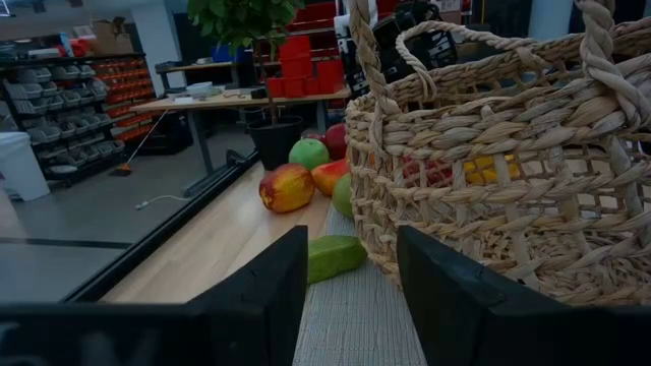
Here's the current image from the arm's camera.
depth of the point at column 64, row 225 (feet) ... 8.8
depth of the point at column 126, row 55 (feet) ... 13.4
depth of the point at column 429, row 130 (feet) ... 0.6
depth of the point at column 110, row 198 (feet) ... 10.3
depth of the point at column 176, row 72 (feet) ... 14.6
depth of the point at column 628, row 121 (feet) ... 0.5
